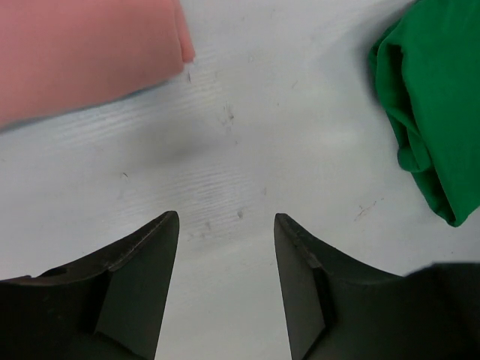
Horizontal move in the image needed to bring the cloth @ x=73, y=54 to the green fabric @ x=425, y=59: right.
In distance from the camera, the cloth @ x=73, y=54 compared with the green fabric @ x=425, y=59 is closer.
